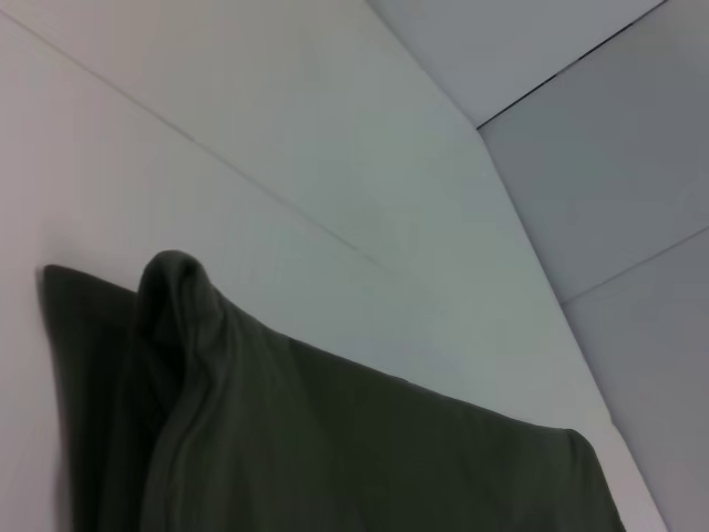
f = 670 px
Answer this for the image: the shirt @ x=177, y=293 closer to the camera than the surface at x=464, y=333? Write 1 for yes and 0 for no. 1
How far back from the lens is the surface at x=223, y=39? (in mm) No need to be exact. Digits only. 483
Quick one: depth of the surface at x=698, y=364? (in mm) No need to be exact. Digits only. 873
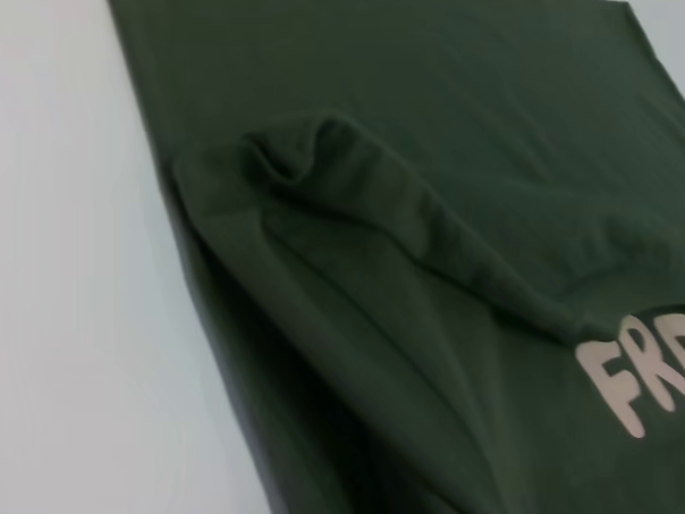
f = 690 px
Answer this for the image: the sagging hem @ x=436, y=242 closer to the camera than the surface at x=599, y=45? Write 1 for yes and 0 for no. 1
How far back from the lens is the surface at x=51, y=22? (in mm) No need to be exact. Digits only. 250
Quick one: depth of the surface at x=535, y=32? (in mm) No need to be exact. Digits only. 505
